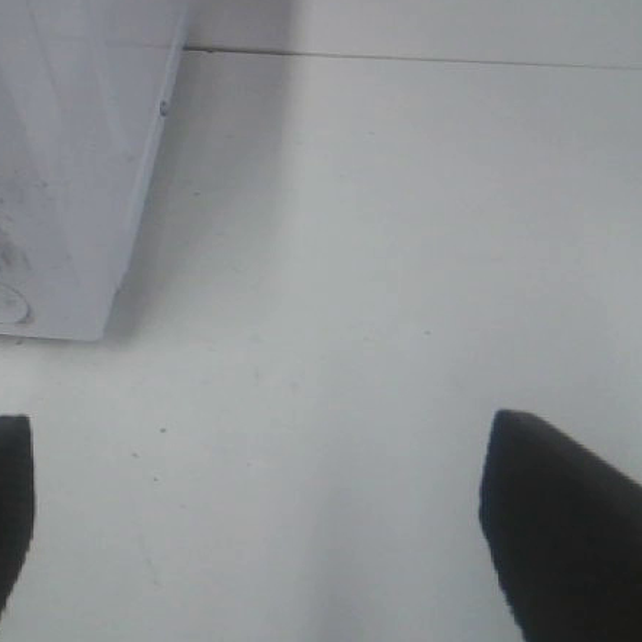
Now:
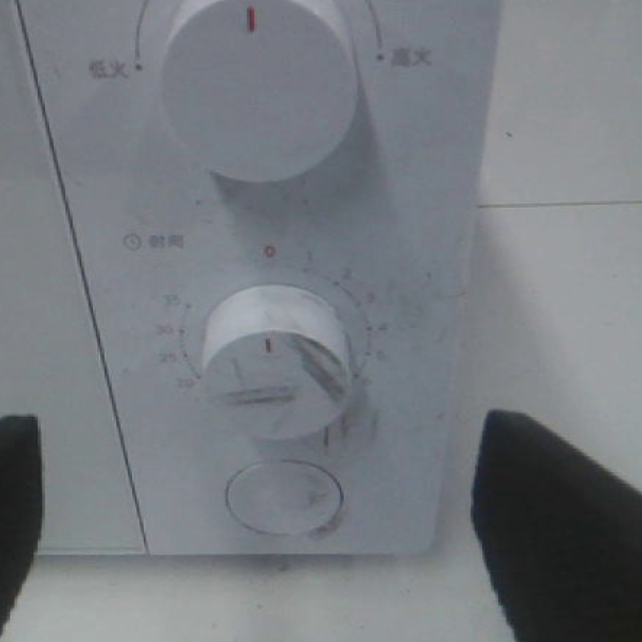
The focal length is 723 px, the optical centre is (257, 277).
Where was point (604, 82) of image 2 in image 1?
out of view
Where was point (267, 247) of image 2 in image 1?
out of view
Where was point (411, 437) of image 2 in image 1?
[55, 270]
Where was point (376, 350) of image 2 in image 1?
[3, 214]
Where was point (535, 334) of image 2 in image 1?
[283, 178]
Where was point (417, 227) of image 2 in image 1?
out of view
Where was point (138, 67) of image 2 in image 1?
out of view
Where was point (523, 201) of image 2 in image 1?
[339, 46]
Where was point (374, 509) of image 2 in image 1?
[52, 311]
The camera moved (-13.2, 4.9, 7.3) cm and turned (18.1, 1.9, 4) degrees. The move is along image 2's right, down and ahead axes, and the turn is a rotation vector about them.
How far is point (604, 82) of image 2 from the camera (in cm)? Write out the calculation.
In image 1: out of view, so can't triangulate
Depth: about 60.5 cm
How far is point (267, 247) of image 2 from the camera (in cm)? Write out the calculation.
In image 1: out of view, so can't triangulate
Depth: about 16.9 cm
